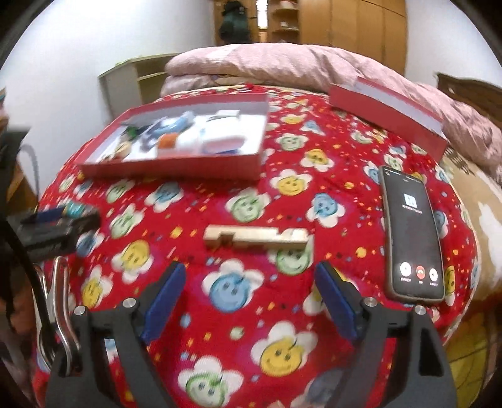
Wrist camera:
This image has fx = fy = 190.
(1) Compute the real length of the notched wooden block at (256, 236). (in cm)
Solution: I make the notched wooden block at (256, 236) about 7.8cm.
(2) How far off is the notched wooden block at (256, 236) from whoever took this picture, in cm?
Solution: 14.0cm.
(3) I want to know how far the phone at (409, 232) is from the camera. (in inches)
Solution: 5.6in.
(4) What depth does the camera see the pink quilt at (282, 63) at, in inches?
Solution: 23.0in, roughly.
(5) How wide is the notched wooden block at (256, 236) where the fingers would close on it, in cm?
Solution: Around 1.5cm, I'd say.
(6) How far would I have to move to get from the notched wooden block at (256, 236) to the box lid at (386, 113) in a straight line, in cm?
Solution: Close to 35.2cm.
